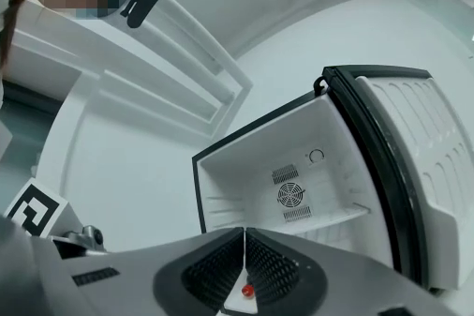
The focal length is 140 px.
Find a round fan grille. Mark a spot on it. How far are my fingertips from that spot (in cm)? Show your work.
Where the fingertips would meet: pixel (238, 226), depth ≈ 10.7 cm
Round fan grille: pixel (290, 193), depth ≈ 44.4 cm
Forward = object depth - fingertip depth = 44.4 - 10.7 = 33.7 cm
Right of the fingertips ≈ 14.8 cm
Down from the fingertips ≈ 5.6 cm
Straight-line distance = √(forward² + right² + down²) = √(33.7² + 14.8² + 5.6²) = 37.2 cm
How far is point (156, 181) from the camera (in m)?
0.683
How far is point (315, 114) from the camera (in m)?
0.296
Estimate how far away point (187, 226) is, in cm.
72.7
